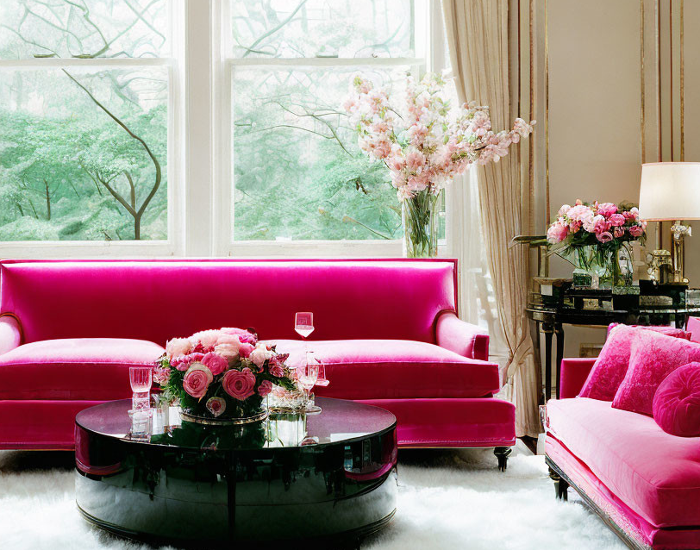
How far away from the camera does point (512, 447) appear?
3.42 m

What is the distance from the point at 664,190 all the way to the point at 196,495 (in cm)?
262

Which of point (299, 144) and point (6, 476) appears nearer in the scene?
point (6, 476)

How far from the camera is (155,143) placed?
4306mm

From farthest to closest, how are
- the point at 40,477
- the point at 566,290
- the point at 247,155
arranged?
the point at 247,155 → the point at 566,290 → the point at 40,477

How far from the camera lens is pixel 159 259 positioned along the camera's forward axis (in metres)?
3.78

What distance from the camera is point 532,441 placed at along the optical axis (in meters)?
3.78

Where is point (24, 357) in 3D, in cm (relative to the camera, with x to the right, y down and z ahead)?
(-133, 34, 301)

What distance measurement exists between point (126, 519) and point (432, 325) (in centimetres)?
194

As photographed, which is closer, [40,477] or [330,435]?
[330,435]

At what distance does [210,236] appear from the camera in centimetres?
422

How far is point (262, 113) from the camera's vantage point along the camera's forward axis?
431 cm

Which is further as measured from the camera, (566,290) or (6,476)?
(566,290)

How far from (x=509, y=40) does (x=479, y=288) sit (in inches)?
55.1

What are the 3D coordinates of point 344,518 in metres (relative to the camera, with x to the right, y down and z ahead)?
(-0.02, 0.70, 2.12)

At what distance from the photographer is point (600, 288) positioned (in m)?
3.53

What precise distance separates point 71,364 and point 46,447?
0.34 meters

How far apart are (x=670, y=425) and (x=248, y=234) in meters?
2.78

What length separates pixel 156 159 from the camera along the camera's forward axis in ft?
14.1

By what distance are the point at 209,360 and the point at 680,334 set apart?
60.8 inches

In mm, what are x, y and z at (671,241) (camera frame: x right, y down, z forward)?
(1805, -186, 4127)

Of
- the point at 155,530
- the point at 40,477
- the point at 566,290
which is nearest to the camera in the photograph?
the point at 155,530

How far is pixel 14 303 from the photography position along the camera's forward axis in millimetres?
3594
